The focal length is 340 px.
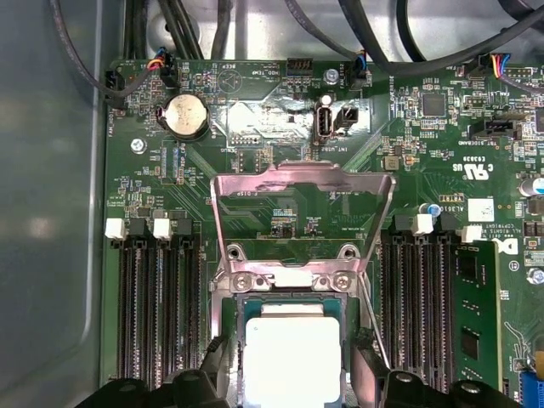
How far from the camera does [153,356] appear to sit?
15.8 centimetres

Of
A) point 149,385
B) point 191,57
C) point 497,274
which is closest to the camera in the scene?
point 497,274

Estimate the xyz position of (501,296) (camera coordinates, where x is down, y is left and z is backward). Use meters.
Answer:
(0.043, -0.114, -0.165)

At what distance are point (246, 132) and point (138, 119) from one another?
0.178 feet

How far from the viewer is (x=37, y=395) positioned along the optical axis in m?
0.120

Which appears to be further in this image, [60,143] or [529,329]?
[529,329]

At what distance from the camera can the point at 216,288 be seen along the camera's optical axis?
15.9cm

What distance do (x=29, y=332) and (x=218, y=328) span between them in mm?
75

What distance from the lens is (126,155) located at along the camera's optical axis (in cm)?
16.5

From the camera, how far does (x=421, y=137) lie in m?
0.169

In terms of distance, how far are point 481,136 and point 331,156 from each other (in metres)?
0.077

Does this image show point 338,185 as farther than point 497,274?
Yes

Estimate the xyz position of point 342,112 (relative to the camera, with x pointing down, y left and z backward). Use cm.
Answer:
(-4.6, -3.4, -16.2)

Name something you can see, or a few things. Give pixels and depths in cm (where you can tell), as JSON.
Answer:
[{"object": "cpu", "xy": [293, 349], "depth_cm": 15.0}, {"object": "metal load plate", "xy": [302, 180]}]

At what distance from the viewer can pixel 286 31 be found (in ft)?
0.606

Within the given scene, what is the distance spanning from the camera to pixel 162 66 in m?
0.150

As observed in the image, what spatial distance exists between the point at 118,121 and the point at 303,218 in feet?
0.337

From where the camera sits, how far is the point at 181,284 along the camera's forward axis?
0.523 feet
